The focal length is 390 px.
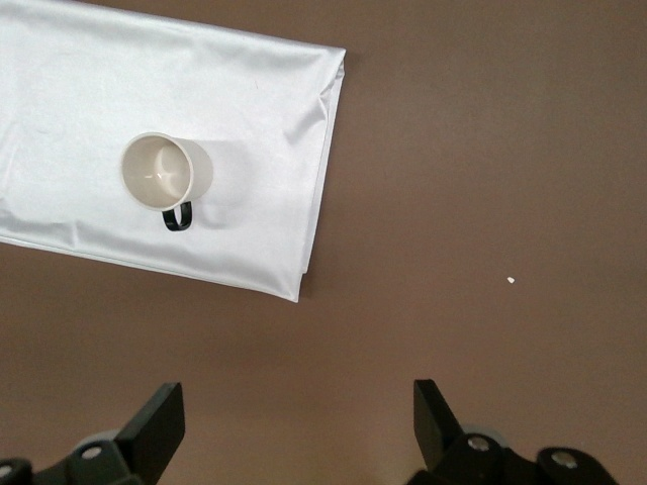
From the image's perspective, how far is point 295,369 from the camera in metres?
0.60

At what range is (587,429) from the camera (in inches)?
23.35

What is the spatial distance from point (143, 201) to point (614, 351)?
69.1cm

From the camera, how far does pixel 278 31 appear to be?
0.51 m

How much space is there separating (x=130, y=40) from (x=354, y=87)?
1.010 feet

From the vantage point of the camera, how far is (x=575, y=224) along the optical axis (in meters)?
0.54

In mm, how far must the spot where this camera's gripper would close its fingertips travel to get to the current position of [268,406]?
506

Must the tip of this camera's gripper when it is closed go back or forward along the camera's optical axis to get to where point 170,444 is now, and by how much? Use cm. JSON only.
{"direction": "back", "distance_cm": 2.7}

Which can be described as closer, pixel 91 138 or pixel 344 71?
pixel 344 71

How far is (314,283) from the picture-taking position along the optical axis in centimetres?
57.7

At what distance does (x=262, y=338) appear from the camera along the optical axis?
599mm

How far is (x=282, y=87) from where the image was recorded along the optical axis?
0.52 m

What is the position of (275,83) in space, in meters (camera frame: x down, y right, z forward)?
(-0.215, -0.067, 0.521)

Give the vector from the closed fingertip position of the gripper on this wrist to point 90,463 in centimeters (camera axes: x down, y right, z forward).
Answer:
(-0.4, -4.9, -6.5)

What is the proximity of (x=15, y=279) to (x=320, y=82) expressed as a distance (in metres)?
0.56

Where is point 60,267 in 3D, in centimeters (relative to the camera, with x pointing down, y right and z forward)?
(3.6, -40.9, 59.7)

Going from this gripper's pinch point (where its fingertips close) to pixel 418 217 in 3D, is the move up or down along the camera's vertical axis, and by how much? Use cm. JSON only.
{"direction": "up", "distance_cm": 9.7}

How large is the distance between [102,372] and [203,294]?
224 mm

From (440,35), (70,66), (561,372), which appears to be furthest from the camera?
(561,372)

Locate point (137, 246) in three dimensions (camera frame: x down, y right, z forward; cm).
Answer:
(0.3, -27.7, 57.5)

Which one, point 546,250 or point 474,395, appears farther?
point 474,395

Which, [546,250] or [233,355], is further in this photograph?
[233,355]

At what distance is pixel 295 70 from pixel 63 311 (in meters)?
0.51

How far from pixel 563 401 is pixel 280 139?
0.57 meters

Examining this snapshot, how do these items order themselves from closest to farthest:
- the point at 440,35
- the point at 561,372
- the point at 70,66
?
1. the point at 440,35
2. the point at 70,66
3. the point at 561,372

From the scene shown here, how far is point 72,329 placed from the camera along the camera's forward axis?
0.62 metres

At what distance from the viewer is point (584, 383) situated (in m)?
0.58
